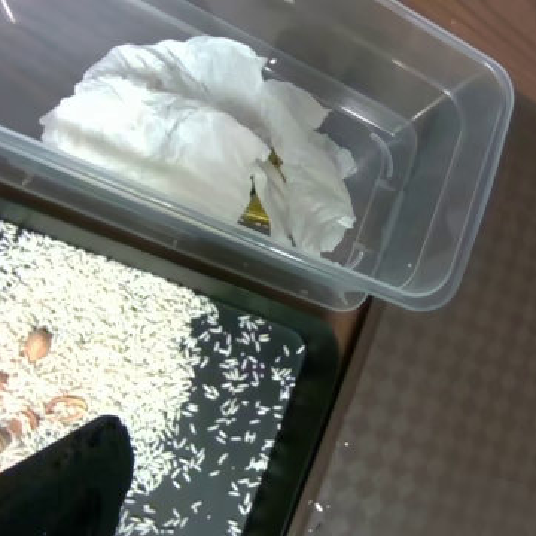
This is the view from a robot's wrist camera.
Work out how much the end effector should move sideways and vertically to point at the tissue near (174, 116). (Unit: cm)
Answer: Move 7 centimetres left and 4 centimetres up.
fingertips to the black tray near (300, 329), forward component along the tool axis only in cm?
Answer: Around 18 centimetres to go.
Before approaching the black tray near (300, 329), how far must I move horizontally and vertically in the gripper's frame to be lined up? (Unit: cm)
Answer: The gripper should go 2 centimetres left and 9 centimetres down.
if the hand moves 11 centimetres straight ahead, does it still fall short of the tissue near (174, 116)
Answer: Yep.
